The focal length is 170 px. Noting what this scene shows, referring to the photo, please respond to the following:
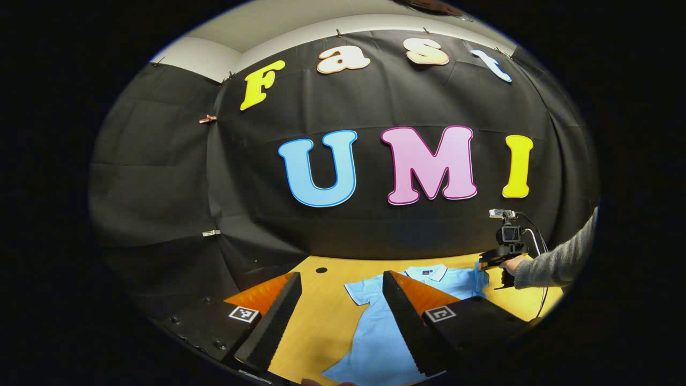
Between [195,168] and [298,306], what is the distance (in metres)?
0.83

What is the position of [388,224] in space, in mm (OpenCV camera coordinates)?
(180, 122, 645)

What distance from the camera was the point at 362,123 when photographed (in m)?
0.57

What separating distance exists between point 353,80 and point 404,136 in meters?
0.34

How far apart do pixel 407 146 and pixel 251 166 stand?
689 mm

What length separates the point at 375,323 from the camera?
1.103 feet

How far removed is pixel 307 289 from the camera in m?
0.54

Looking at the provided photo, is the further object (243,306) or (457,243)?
(457,243)

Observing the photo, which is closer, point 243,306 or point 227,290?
point 243,306

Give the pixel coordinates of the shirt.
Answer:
(375, 327)

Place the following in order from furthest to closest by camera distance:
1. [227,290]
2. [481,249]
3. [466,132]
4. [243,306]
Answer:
1. [227,290]
2. [481,249]
3. [466,132]
4. [243,306]

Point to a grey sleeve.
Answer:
[557, 262]

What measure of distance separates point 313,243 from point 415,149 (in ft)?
2.08

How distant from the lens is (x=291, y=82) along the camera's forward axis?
603 mm

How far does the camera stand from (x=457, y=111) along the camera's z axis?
1.506 ft

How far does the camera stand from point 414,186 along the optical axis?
57.2 cm

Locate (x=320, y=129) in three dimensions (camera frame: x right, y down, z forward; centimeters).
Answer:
(-8.3, -29.8, 61.3)

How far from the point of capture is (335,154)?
24.27 inches

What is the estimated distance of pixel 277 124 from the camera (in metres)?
0.66
